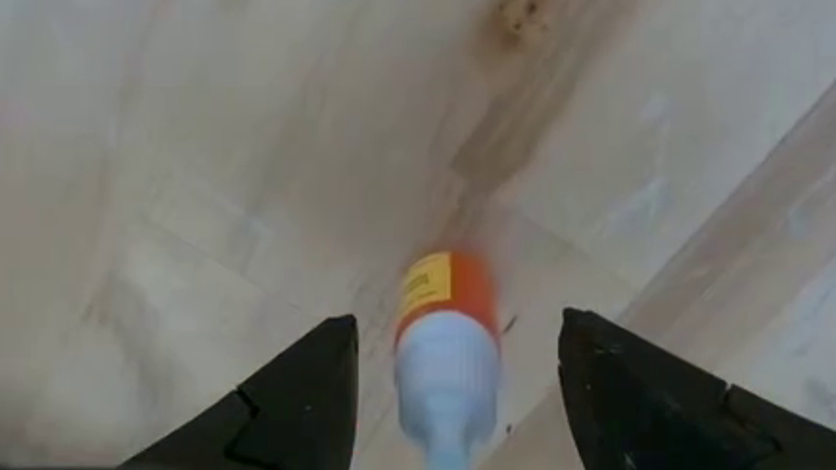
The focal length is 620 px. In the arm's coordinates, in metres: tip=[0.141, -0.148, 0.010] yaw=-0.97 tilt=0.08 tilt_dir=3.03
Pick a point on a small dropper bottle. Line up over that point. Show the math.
Small dropper bottle: pixel (447, 355)
Spot straight below the gripper: (453, 327)
Offset right in the picture ~ 0.000 m
Offset up in the picture ~ 0.001 m
Picture right, in the arm's axes = (cos(yaw), sin(yaw)) = (cos(-0.97), sin(-0.97)) = (0.565, -0.825)
Picture up, in the arm's axes = (-sin(yaw), cos(yaw)) = (0.825, 0.565)
Move = offset right * picture right + offset up * picture up = 0.000 * (0.565, -0.825) + 0.001 * (0.825, 0.565) = (0.001, 0.001) m
Target = tip + move = (0.141, -0.148) + (0.001, 0.001) = (0.142, -0.147) m
Distance to move = sqrt(0.001**2 + 0.001**2) = 0.001 m
Lined up already (within 0.02 m)? 0.001 < 0.02, so yes
